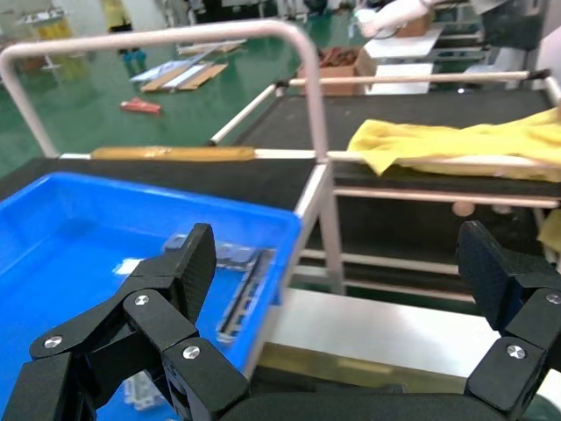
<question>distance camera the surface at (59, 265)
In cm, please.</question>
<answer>Around 48.4 cm.</answer>
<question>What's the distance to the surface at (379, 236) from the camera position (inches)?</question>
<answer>It's roughly 49.9 in from the lens.</answer>
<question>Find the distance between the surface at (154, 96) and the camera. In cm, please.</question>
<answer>That's 410.2 cm.</answer>
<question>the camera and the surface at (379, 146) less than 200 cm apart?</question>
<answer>yep</answer>
